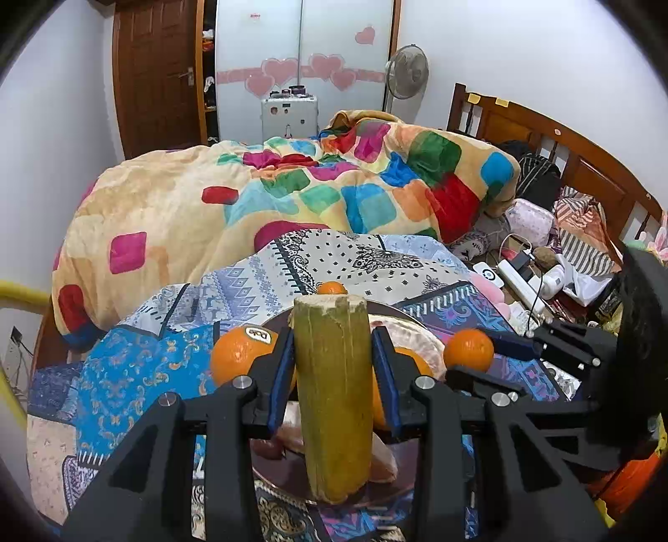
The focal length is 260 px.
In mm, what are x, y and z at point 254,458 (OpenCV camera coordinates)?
(-58, 136, 140)

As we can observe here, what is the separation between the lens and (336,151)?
0.910m

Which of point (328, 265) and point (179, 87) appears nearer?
point (328, 265)

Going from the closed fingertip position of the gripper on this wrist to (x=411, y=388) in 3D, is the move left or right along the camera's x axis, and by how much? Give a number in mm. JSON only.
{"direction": "right", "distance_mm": 25}

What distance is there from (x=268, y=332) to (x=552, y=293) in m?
0.741

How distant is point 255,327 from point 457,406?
0.151 meters

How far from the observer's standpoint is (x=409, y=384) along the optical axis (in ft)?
0.250

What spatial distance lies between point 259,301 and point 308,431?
0.272m

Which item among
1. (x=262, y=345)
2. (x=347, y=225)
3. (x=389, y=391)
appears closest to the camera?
(x=389, y=391)

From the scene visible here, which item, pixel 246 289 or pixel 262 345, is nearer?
pixel 262 345

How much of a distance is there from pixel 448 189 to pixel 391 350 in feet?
1.935

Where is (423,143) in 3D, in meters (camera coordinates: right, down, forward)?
(0.242, -0.345, 0.615)

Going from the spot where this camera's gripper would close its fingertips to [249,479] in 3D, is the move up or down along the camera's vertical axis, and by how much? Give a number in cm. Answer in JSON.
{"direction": "down", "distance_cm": 1.7}

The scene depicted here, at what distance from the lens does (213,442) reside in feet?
0.162

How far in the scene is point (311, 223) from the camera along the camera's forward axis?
440 millimetres

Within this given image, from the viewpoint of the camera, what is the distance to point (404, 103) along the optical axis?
161.1 centimetres

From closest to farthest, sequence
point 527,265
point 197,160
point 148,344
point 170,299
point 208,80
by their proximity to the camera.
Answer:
1. point 148,344
2. point 170,299
3. point 527,265
4. point 197,160
5. point 208,80

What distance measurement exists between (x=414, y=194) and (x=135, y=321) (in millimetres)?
593

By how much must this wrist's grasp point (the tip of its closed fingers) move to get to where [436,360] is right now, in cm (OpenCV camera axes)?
(8.5, 4.3, 6.3)

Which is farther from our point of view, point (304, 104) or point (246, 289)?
point (304, 104)

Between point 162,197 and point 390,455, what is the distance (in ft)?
2.058

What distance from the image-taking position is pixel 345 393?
0.330 ft

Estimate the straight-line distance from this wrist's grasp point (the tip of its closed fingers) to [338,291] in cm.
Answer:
10.4

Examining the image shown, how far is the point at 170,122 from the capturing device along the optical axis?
5.564 ft

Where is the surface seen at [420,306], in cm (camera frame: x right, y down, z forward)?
(9.7, 4.2, 27.8)

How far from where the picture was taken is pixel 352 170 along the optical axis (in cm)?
61.4

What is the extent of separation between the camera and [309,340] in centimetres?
10.2
